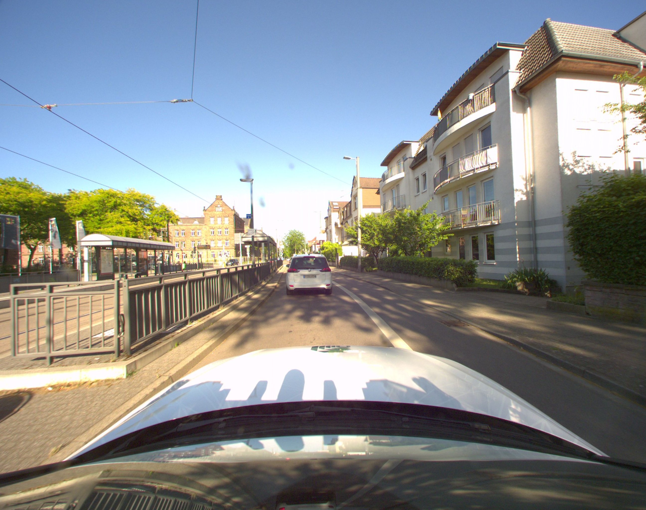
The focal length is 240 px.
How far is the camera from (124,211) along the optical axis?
115 ft

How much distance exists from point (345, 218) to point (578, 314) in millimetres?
44341

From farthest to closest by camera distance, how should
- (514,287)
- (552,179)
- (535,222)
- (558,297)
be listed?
1. (535,222)
2. (552,179)
3. (514,287)
4. (558,297)

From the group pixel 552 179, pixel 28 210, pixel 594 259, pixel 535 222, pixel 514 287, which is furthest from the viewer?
pixel 28 210

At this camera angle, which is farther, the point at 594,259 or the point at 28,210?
the point at 28,210

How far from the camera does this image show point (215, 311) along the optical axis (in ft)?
18.2

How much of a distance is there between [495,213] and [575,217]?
24.8 feet

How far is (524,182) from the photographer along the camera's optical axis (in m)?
11.1

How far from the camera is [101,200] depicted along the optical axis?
3484 cm

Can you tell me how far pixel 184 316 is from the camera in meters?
4.38

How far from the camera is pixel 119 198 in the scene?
35393 millimetres

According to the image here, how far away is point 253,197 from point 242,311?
19.4ft

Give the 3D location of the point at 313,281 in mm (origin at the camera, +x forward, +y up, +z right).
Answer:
(8878, -1011, -509)

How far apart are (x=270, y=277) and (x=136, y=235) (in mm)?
31077

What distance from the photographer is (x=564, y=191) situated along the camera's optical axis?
32.4ft

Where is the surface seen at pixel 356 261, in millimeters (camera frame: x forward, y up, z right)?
(21623, -704, 2563)

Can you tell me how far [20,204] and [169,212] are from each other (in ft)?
58.8

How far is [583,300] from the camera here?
5115mm

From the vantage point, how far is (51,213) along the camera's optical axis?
33.1 metres

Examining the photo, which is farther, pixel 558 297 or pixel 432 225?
pixel 432 225

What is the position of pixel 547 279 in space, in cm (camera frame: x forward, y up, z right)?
(997, -105, 908)

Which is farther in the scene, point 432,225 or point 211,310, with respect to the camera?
point 432,225

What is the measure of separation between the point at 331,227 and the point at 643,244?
5032 centimetres
